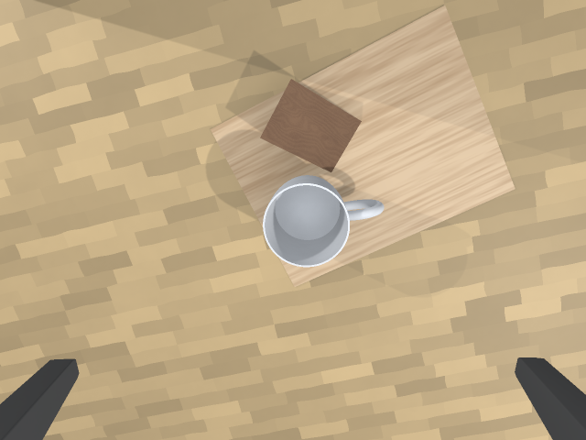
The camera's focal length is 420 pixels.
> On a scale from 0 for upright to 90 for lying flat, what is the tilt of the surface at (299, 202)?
90 degrees
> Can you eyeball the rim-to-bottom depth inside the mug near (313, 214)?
7 cm
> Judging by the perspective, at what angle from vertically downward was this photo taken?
15 degrees
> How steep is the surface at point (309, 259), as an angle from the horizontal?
89 degrees
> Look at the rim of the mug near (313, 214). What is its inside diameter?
8 cm
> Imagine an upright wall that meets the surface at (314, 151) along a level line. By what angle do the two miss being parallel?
62 degrees
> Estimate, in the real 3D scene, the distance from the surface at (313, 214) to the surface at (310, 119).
11 cm
